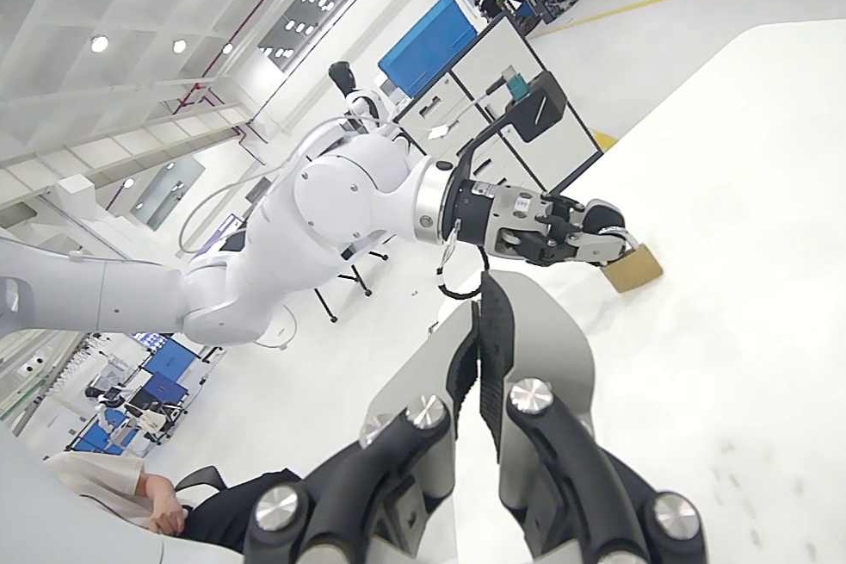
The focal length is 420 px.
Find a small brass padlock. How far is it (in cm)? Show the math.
Position in the image: (638, 267)
Edges: (603, 271), (644, 244)
Size in the image = sqrt((644 - 603)^2 + (271 - 244)^2) = 49 px
Real size: about 4.0 cm
Distance = focal length * real size / size in the image = 420 * 4.0 / 49 = 34.3 cm
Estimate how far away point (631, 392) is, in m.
0.30
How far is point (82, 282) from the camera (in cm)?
42.2
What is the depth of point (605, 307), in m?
0.38
